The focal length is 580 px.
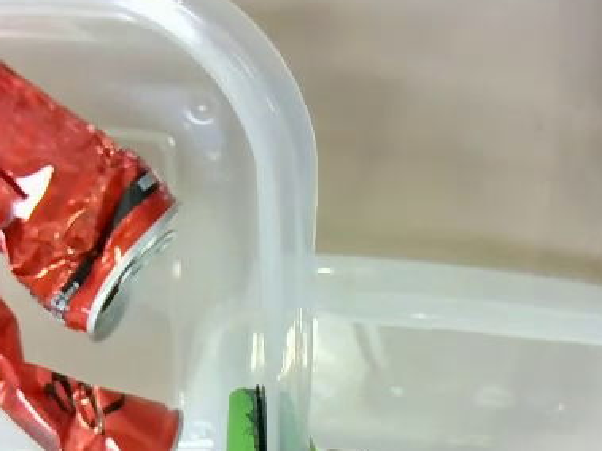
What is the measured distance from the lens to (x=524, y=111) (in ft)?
0.918

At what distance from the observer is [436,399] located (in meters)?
0.339

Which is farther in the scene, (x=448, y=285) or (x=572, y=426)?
(x=572, y=426)

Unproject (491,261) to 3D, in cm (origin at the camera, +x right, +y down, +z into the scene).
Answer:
(10.6, 1.8, 30.8)

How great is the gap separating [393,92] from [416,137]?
2.5 centimetres

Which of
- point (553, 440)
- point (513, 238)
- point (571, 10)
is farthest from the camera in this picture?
point (553, 440)

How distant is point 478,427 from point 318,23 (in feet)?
0.857

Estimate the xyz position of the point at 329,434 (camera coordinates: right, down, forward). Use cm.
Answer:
(2.0, 13.2, 35.2)

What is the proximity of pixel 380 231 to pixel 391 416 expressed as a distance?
12.3cm

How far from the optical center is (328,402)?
0.343 m

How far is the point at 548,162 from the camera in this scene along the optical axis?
0.288 metres

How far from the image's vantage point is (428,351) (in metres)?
0.327

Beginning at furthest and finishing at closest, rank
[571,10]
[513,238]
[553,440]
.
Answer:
[553,440] → [513,238] → [571,10]

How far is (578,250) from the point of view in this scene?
0.992 feet

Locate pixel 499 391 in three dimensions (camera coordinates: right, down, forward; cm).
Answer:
(12.5, 10.0, 33.5)

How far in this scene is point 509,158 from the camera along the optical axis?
288 millimetres

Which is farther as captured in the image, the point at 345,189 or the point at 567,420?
the point at 567,420

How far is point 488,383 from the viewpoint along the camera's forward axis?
33.3 centimetres

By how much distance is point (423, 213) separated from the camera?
30.1 centimetres

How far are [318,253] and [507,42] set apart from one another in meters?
0.149

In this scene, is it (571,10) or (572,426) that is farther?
(572,426)

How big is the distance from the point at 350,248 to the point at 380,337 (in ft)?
0.188

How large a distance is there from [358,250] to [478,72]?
113mm
